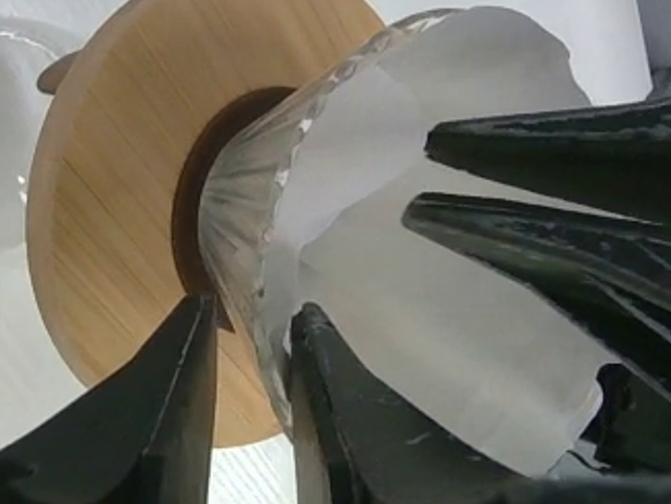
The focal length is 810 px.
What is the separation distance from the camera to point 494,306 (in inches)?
7.50

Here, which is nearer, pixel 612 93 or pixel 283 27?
pixel 283 27

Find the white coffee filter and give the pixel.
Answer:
(440,255)

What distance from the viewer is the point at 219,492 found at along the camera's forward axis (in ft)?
1.34

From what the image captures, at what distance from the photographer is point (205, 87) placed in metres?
0.17

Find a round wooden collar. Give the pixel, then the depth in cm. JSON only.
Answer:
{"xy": [120, 172], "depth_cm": 16.3}

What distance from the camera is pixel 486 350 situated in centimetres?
19.0

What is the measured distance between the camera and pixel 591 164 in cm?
14.5

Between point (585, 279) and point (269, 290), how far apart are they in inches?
2.36

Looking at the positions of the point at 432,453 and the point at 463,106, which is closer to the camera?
the point at 432,453

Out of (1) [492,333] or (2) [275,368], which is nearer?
(2) [275,368]

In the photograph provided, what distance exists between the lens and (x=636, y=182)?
0.478 feet

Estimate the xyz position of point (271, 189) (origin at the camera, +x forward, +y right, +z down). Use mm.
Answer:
(132, -11, -10)

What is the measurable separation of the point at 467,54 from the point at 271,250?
0.06m

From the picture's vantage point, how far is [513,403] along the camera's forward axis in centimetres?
19.0

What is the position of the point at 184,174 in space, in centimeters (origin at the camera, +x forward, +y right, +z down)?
(17.4, -3.3, -1.7)

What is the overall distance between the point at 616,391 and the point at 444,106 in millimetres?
416

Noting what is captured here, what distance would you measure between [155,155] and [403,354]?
69 mm

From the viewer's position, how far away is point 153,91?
16.4cm
